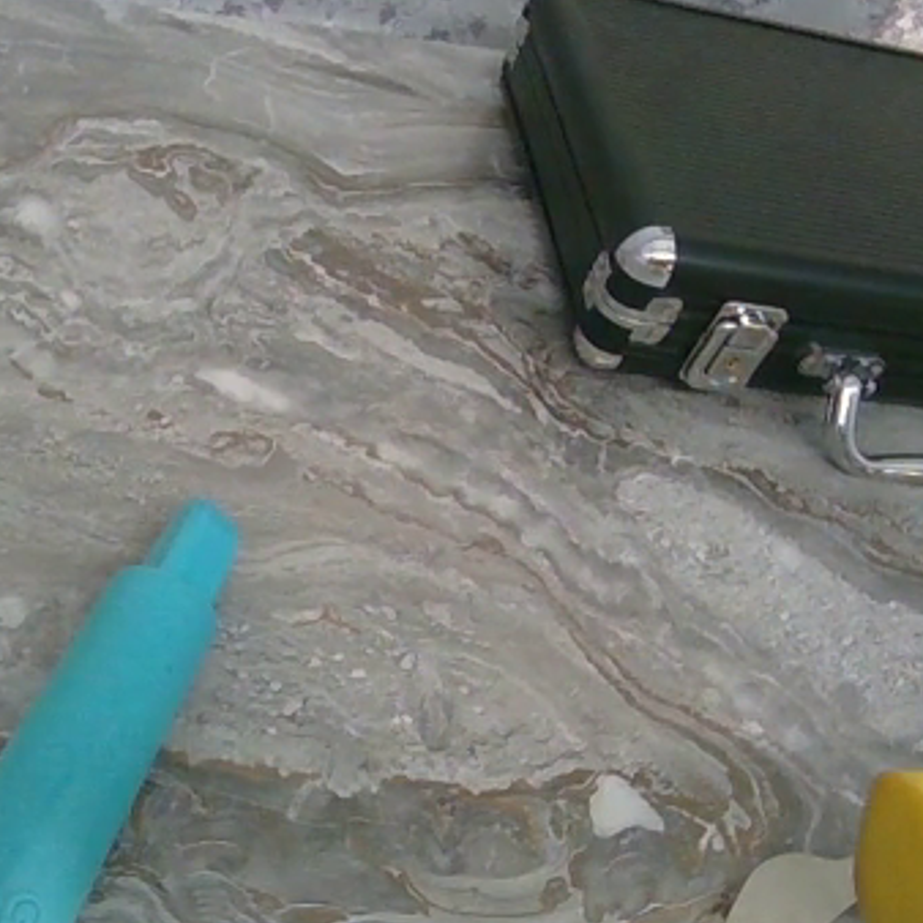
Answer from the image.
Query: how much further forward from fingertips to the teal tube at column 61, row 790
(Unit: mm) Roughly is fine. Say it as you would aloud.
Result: One hundred nine millimetres
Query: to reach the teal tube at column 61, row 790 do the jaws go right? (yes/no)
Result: No
